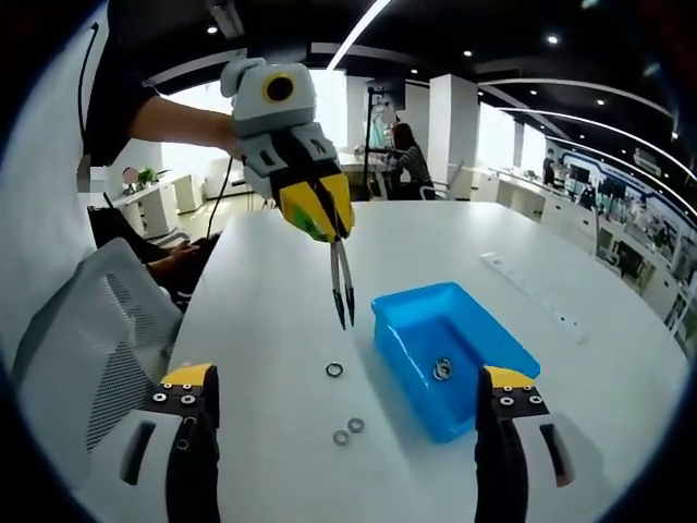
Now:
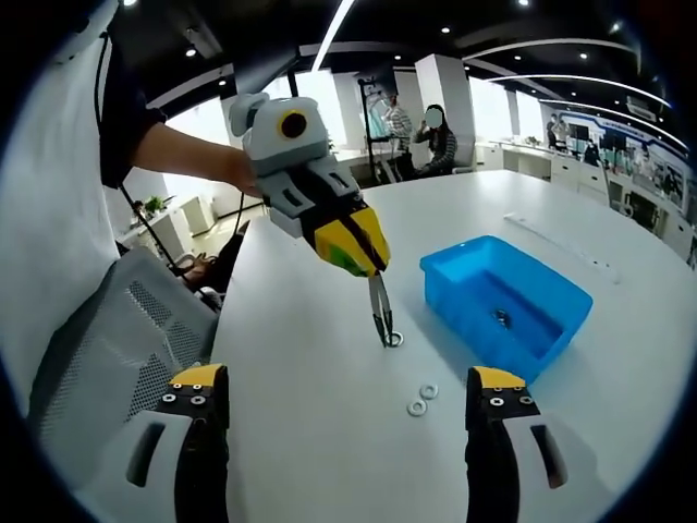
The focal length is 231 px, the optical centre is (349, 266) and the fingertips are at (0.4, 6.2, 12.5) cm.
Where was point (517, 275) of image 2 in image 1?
[472, 326]
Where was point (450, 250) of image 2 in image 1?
[406, 293]
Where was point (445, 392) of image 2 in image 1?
[372, 429]
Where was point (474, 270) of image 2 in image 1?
[429, 316]
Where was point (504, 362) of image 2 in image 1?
[431, 414]
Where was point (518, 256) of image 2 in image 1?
[476, 308]
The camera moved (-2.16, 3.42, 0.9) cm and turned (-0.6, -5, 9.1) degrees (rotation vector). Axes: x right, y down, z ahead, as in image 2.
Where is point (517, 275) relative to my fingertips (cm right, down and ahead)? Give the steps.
In image 1: (472, 326)
Lens distortion: too large to triangulate
Depth by eye ≈ 22.2 cm
Right of the camera ≈ 20.0 cm
Down from the camera ≈ 1.1 cm
Offset = (right, down, depth) - fingertips = (20.0, 1.1, 22.2) - (0.4, 6.2, 12.5) = (19.6, -5.1, 9.7) cm
If I closed now, would that point be between the fingertips? no
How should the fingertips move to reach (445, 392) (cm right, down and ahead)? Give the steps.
In image 1: (372, 429)
Lens distortion: too large to triangulate
Depth by eye ≈ 15.6 cm
Right of the camera ≈ 7.8 cm
Down from the camera ≈ 10.4 cm
Offset = (right, down, depth) - fingertips = (7.8, 10.4, 15.6) - (0.4, 6.2, 12.5) = (7.4, 4.2, 3.1) cm
If I closed now, would that point be between the fingertips? no
